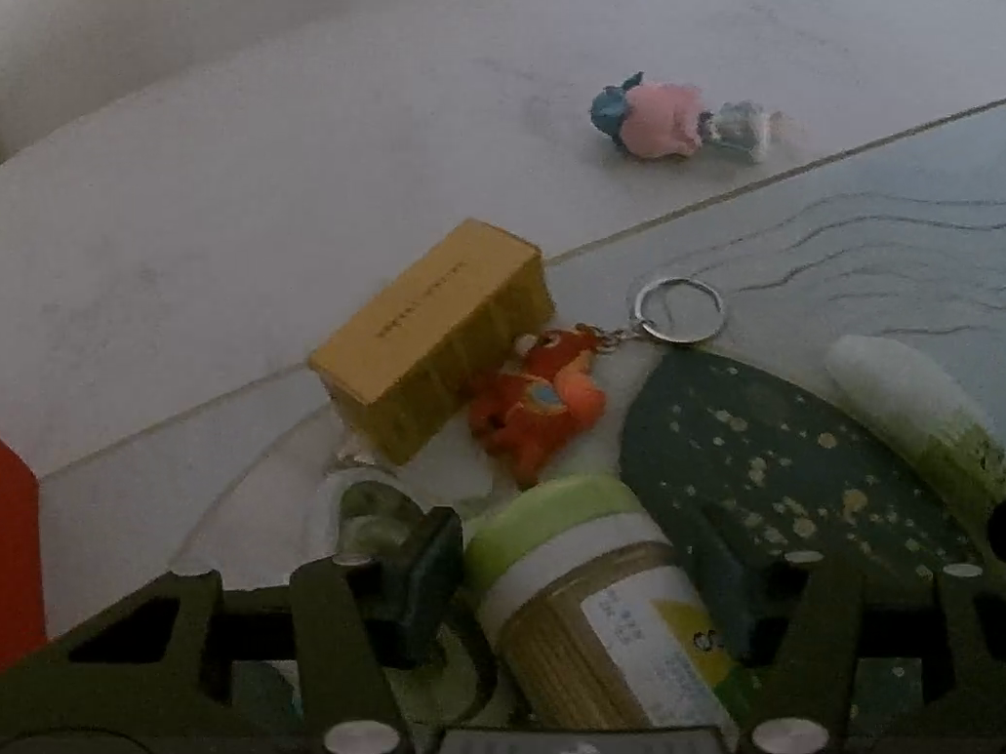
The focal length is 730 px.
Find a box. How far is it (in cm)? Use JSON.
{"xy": [397, 371], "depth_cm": 19.0}
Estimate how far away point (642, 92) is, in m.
0.268
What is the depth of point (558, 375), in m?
0.208
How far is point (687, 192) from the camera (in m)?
0.271
